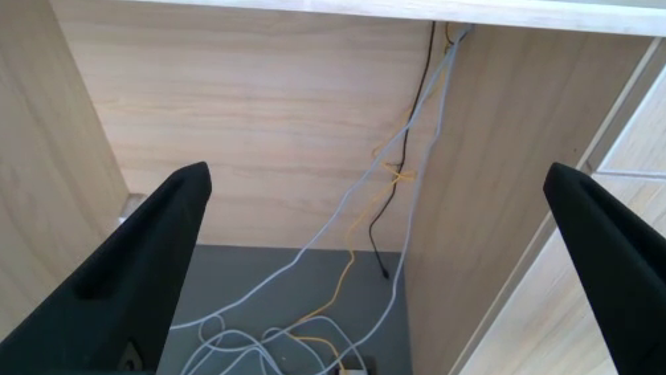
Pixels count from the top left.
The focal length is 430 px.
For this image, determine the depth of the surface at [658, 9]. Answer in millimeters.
277 millimeters
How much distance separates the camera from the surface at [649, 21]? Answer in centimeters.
28.0 centimeters
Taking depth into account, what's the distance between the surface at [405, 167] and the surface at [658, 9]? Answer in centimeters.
77.3 centimeters
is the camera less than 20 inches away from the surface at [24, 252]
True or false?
false
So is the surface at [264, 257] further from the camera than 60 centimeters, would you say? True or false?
true
